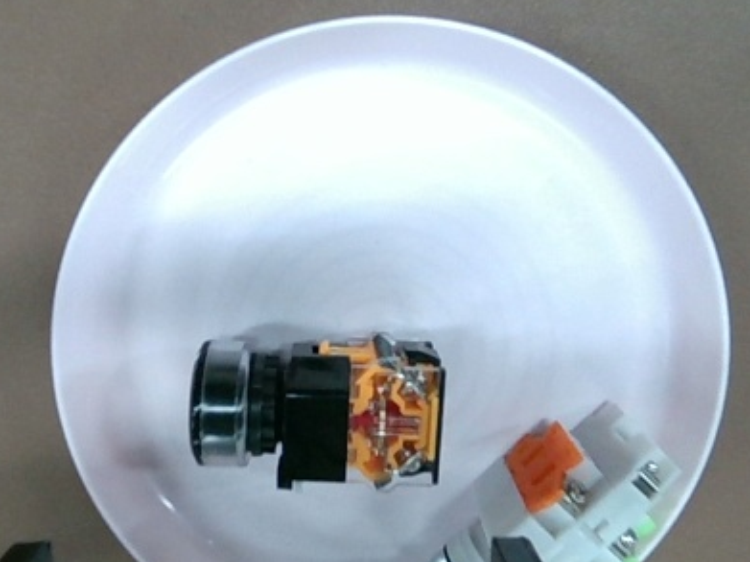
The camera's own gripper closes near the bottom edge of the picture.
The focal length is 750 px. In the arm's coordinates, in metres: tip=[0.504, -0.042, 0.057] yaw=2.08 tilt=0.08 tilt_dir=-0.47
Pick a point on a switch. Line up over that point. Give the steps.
Switch: pixel (317, 417)
Where the gripper would land: (287, 484)
Gap right in the picture ≈ 0.008 m
Gap up in the picture ≈ 0.019 m
Picture right, in the arm's axes = (cos(yaw), sin(yaw)) = (cos(2.08), sin(2.08)) = (-0.487, 0.873)
Picture up, in the arm's axes = (-sin(yaw), cos(yaw)) = (-0.873, -0.487)
Move = gap right * picture right + gap up * picture up = 0.008 * (-0.487, 0.873) + 0.019 * (-0.873, -0.487) = (-0.020, -0.002) m
Goal = tip + move = (0.504, -0.042) + (-0.020, -0.002) = (0.484, -0.044) m
Distance to move = sqrt((-0.020)^2 + (-0.002)^2) = 0.02010 m
Already lined up (within 0.02 m)? 0.02010 >= 0.02, so no
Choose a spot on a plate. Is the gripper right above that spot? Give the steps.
Plate: pixel (394, 187)
Where the gripper would land: (287, 484)
Gap right in the picture ≈ 0.029 m
Gap up in the picture ≈ 0.077 m
Picture right, in the arm's axes = (cos(yaw), sin(yaw)) = (cos(2.08), sin(2.08)) = (-0.487, 0.873)
Picture up, in the arm's axes = (-sin(yaw), cos(yaw)) = (-0.873, -0.487)
Move = gap right * picture right + gap up * picture up = 0.029 * (-0.487, 0.873) + 0.077 * (-0.873, -0.487) = (-0.081, -0.012) m
Goal = tip + move = (0.504, -0.042) + (-0.081, -0.012) = (0.423, -0.054) m
Distance to move = sqrt((-0.081)^2 + (-0.012)^2) = 0.082 m
Lined up (within 0.02 m)? 0.082 >= 0.02, so no
